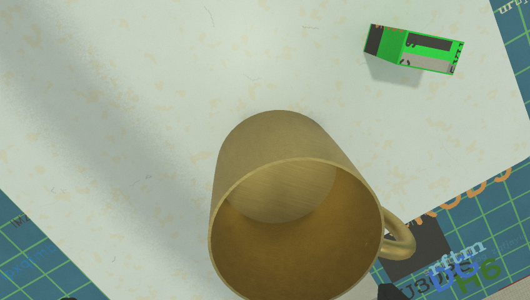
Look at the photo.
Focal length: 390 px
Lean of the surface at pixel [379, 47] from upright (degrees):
0 degrees
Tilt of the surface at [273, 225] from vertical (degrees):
4 degrees
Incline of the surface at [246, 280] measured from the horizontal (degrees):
90 degrees
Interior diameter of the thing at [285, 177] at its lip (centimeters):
8 centimetres
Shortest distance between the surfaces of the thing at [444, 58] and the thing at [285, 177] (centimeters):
5 centimetres
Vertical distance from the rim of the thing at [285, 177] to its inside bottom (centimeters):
8 centimetres
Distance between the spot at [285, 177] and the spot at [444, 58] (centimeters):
12 centimetres
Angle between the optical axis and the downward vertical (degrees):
22 degrees
